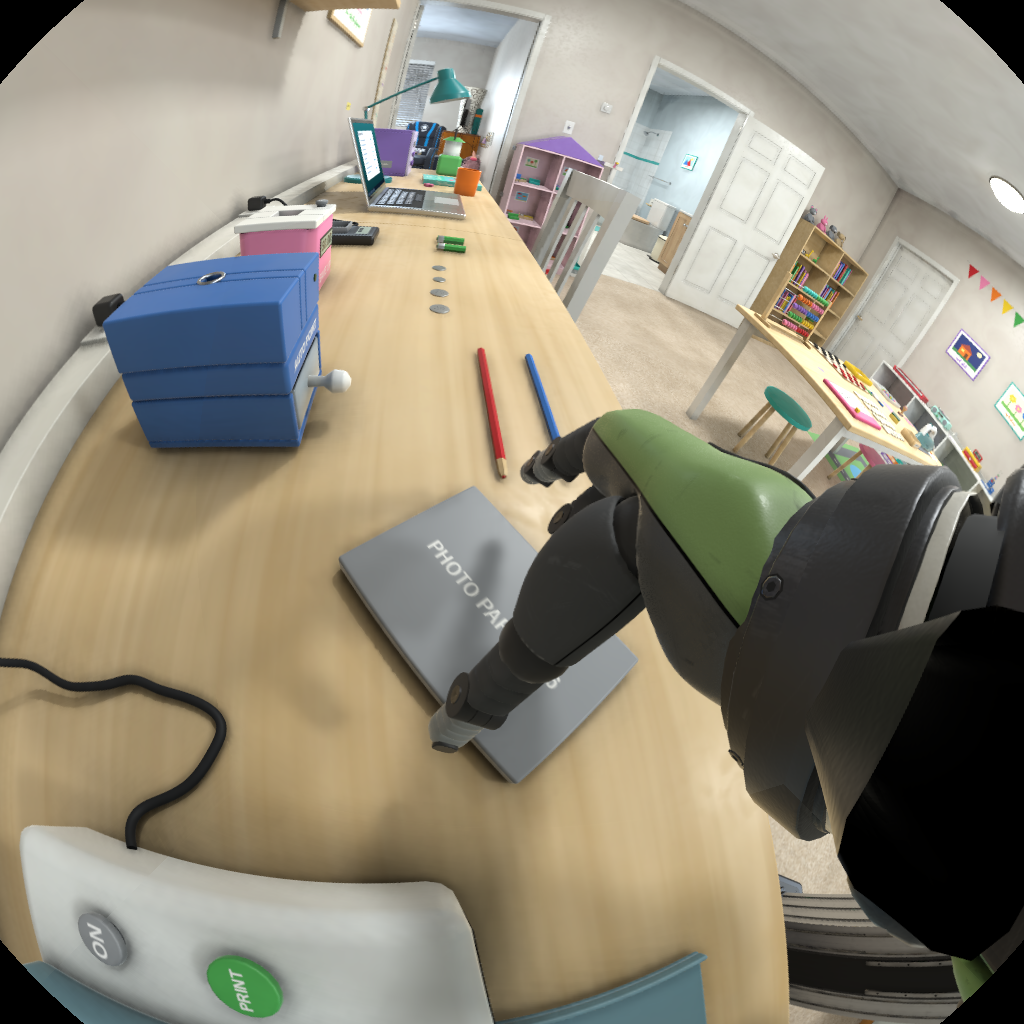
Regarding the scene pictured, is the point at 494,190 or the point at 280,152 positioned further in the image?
the point at 494,190

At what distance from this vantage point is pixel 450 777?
0.162 m

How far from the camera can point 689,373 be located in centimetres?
224.4

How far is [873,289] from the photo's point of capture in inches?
107.30

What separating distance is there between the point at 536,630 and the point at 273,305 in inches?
7.97

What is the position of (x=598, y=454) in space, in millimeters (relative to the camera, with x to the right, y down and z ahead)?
(26, -17, 117)

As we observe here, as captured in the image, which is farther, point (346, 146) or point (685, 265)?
point (685, 265)

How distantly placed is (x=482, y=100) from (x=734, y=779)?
22.465ft

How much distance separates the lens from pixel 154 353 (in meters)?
0.161

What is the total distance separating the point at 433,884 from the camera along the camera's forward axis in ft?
0.373

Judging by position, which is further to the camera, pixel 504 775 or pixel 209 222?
pixel 209 222

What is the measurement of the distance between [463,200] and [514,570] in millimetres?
1181

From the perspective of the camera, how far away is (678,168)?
12.498 ft

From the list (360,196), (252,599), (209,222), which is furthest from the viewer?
(360,196)

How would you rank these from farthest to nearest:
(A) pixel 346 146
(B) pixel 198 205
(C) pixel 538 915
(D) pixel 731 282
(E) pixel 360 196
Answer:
(D) pixel 731 282, (A) pixel 346 146, (E) pixel 360 196, (B) pixel 198 205, (C) pixel 538 915

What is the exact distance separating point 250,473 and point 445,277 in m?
0.407

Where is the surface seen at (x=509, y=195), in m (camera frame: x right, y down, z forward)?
(-0.017, -2.207, 2.201)

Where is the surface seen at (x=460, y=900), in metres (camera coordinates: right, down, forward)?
(-0.024, 0.180, 0.123)

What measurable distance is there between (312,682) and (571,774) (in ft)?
0.459

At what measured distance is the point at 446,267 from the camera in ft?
1.703

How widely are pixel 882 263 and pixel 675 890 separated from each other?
551.7 centimetres

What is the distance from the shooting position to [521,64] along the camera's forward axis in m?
1.861

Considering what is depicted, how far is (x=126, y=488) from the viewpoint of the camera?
19.5cm
